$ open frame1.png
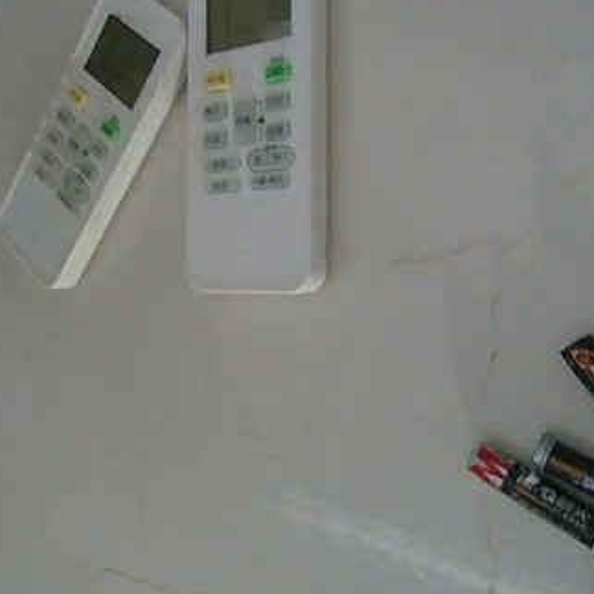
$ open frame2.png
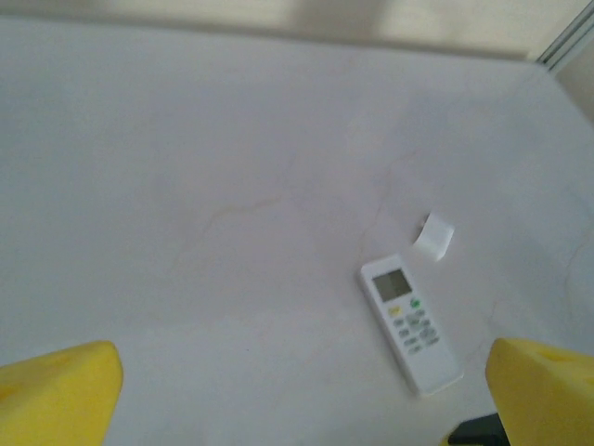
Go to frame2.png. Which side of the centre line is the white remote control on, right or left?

right

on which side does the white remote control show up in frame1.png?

left

